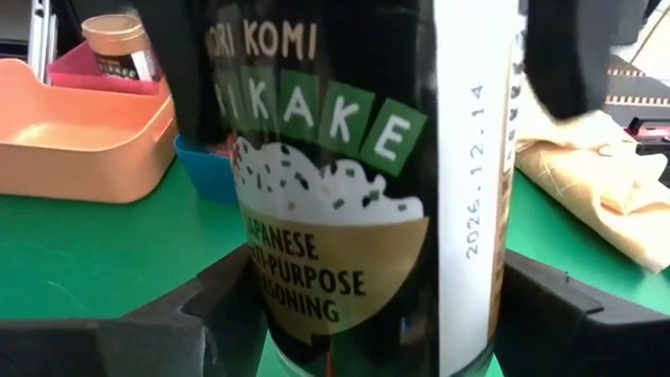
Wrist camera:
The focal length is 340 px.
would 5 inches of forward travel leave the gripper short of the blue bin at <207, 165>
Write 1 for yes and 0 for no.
1
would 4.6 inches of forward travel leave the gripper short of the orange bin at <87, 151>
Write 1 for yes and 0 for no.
1
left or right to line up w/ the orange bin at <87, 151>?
To line up with the orange bin at <87, 151>, the gripper must shift left.
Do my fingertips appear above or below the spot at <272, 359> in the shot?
In the shot, the fingertips are above the spot at <272, 359>.
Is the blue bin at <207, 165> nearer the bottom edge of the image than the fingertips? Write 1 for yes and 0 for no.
0.
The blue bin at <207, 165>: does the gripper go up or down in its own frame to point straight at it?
In the tool frame, pointing straight at the blue bin at <207, 165> requires the gripper to move down.
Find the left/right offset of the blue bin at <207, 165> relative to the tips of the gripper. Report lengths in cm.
With respect to the gripper tips, the lateral displacement of the blue bin at <207, 165> is 13.3 centimeters to the left.
